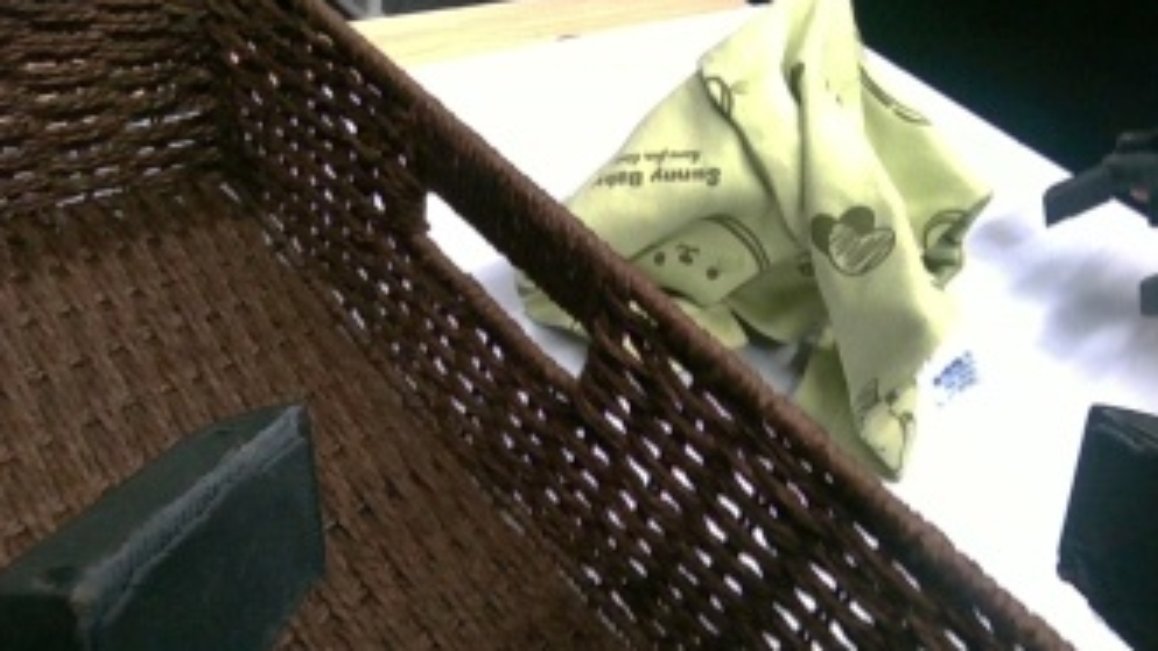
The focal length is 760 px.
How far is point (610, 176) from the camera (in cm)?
30.0
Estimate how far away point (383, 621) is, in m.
0.23
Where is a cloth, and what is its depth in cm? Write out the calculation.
Position in the image: (792, 183)
Edges: (688, 82), (953, 315)
Apparent span = sqrt((953 - 688)**2 + (315 - 82)**2) = 353 px
Real span ~ 13.7 cm
Distance from the camera = focal length * real span / apparent span = 760 * 13.7 / 353 = 29.5 cm
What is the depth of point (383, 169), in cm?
25.0
